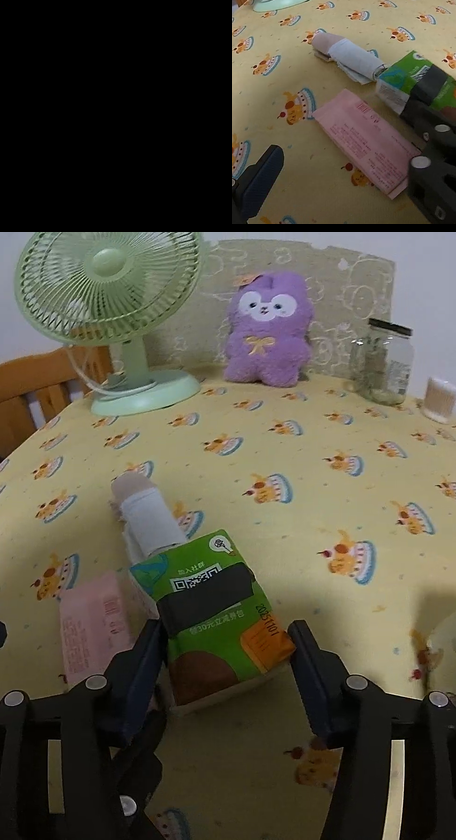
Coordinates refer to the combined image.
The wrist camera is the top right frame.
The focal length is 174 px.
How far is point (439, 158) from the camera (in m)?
0.066
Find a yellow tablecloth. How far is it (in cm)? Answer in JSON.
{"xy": [268, 97], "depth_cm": 15.8}
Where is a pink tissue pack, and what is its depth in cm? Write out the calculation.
Location: (366, 145)
Opposite edges: (350, 160), (387, 121)
Span in pixels = sqrt((387 - 350)^2 + (160 - 121)^2) = 54 px
True span ≈ 3.9 cm
Distance from the camera = focal length * true span / span in pixels = 174 * 3.9 / 54 = 12.6 cm
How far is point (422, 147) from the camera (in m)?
0.124
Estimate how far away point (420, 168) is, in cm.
5.5
